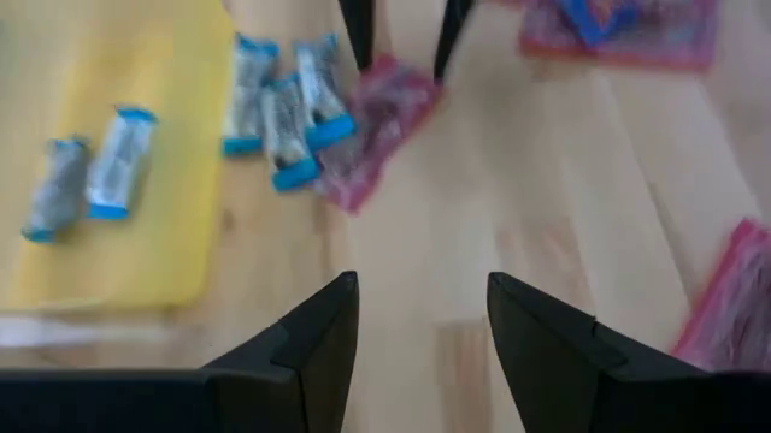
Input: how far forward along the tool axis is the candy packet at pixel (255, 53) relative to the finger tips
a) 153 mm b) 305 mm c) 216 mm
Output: c
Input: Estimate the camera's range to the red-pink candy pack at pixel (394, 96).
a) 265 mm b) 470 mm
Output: a
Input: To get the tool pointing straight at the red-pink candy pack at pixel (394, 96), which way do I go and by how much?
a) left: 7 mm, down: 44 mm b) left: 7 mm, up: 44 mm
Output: b
